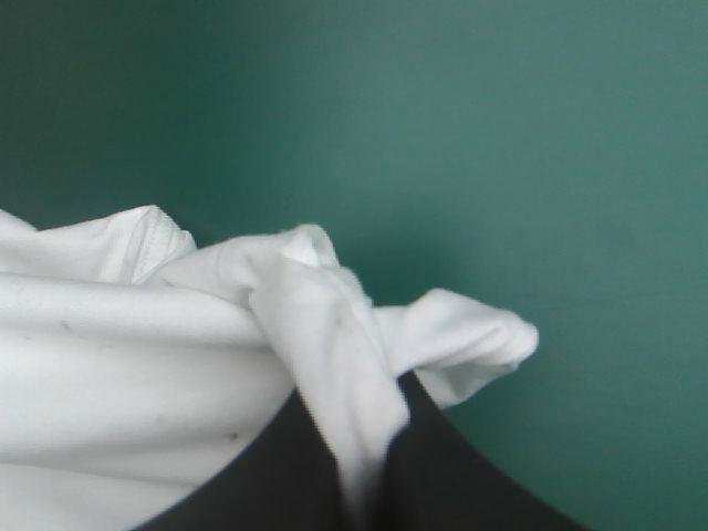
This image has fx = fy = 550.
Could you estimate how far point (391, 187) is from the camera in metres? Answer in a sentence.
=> The camera is 0.203 meters from point (391, 187).
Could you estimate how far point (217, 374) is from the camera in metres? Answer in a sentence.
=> The camera is 0.168 meters from point (217, 374).
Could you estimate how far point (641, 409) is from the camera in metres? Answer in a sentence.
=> The camera is 0.190 meters from point (641, 409).
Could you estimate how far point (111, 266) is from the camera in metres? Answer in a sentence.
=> The camera is 0.198 meters from point (111, 266).
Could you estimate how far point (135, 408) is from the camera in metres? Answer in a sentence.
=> The camera is 0.171 meters from point (135, 408).
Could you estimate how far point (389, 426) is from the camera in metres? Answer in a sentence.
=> The camera is 0.085 meters from point (389, 426).
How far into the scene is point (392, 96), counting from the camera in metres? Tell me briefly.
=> Close to 0.205 meters.
